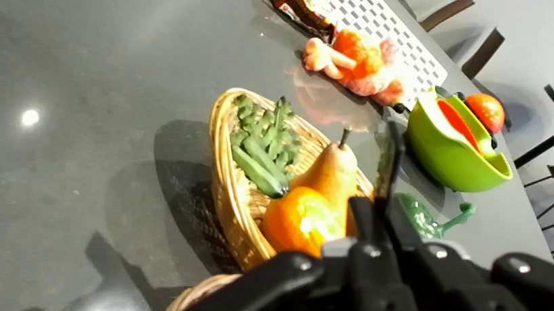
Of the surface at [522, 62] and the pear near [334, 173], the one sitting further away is the surface at [522, 62].
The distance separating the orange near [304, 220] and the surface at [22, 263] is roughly 15cm.
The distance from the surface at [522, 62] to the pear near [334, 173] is 300cm.
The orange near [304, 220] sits 30cm from the camera.
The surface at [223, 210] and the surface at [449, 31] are 312cm apart.
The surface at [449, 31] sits 313cm from the camera.
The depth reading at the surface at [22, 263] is 25cm.
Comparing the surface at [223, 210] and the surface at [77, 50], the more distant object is the surface at [77, 50].
